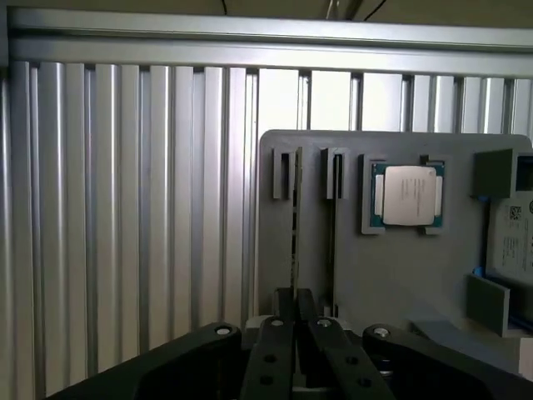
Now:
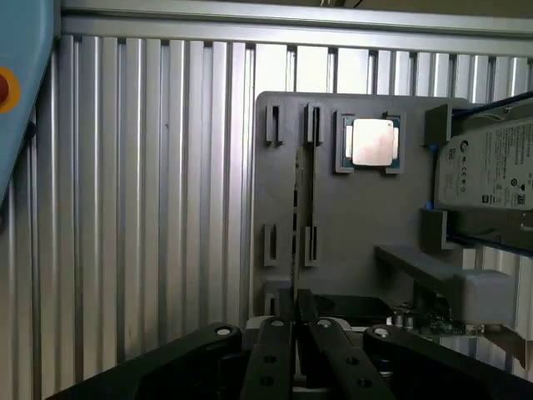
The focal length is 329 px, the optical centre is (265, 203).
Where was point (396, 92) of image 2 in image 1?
[437, 126]
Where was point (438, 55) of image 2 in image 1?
[490, 80]
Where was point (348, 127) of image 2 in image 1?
[378, 176]
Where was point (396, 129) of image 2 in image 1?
[440, 178]
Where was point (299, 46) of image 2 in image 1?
[314, 70]
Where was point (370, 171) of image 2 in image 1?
[404, 230]
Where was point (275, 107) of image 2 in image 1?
[284, 155]
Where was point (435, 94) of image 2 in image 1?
[487, 128]
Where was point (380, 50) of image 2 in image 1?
[416, 75]
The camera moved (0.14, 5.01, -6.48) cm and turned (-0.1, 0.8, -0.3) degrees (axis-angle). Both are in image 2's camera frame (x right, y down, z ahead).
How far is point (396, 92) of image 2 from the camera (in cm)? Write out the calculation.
Match in image 1: (437, 126)
Lens distortion: small
With the camera's turn undone = (437, 126) rotated by (0.1, -0.8, 0.3) degrees = (432, 127)
Shift in x = 432 − 396 = 36 px
Pixels from centre = 432 − 265 = 167 px
Depth = (focal length × move right − pixels from centre × move ahead) ÷ shift = (329 × 0.14 − 167 × (-6.48)) ÷ 36 = (46.06 − (-1082.16)) ÷ 36 = 1128.22 ÷ 36 = 31.3 cm
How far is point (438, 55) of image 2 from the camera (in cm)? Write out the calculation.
Match in image 1: (490, 80)
Lens distortion: small
With the camera's turn undone = (490, 80) rotated by (0.1, -0.8, 0.3) degrees = (484, 82)
Shift in x = 484 − 438 = 46 px
Pixels from centre = 484 − 265 = 219 px
Depth = (focal length × move right − pixels from centre × move ahead) ÷ shift = (329 × 0.14 − 219 × (-6.48)) ÷ 46 = (46.06 − (-1419.12)) ÷ 46 = 1465.18 ÷ 46 = 31.9 cm
